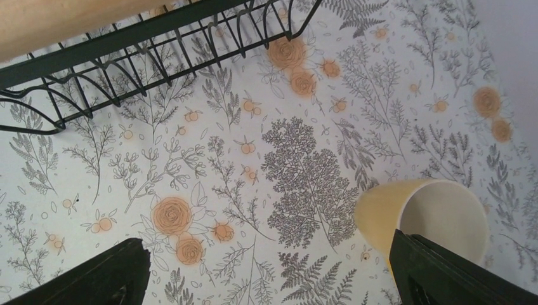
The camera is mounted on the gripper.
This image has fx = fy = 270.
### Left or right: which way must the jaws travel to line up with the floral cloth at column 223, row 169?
left

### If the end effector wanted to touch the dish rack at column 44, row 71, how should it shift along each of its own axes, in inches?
left: 4.7; up: 2.0; forward: 2.7

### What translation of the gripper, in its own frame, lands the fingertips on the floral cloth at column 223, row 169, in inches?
left: 2.3; down: 2.7; forward: 7.3

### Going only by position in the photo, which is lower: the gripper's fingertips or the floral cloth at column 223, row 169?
the gripper's fingertips

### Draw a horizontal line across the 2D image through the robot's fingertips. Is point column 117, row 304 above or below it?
below

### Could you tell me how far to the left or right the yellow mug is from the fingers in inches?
right: 5.9

